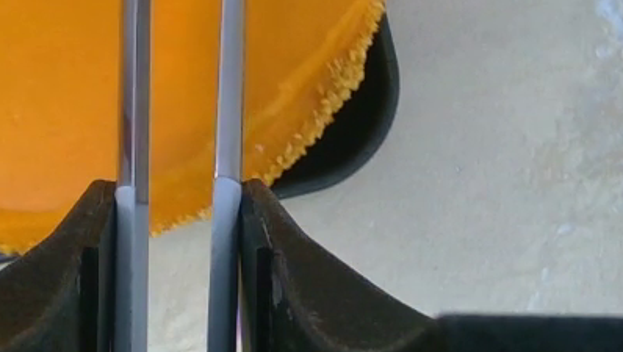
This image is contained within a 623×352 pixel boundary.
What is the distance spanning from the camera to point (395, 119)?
270 millimetres

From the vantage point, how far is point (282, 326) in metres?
0.079

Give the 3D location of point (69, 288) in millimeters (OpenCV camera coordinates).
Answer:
(-30, 14, 83)

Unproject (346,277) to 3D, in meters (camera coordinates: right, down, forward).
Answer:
(0.004, 0.014, 0.095)

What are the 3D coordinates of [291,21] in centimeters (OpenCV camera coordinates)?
(-0.6, -4.4, 19.1)

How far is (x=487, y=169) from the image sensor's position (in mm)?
279

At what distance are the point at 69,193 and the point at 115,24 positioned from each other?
0.165 feet

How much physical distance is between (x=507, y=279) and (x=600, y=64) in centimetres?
9.2

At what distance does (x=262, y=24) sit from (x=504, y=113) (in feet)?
0.416

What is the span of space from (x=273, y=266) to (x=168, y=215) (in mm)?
102

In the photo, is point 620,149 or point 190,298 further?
point 620,149

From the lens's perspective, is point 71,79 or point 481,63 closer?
point 71,79

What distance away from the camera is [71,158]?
0.597 feet

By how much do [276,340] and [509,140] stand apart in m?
0.217

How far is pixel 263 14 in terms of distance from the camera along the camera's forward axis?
19.0 centimetres

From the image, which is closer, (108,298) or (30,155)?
(108,298)

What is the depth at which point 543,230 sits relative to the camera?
0.938 ft

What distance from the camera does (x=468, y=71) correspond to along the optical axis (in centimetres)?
27.6

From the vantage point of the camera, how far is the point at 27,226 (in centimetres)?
18.3

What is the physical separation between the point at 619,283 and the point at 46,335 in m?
0.272

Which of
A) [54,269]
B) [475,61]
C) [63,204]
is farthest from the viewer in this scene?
[475,61]

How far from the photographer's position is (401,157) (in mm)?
271

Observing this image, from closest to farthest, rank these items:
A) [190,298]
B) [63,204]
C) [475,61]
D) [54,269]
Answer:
[54,269]
[63,204]
[190,298]
[475,61]
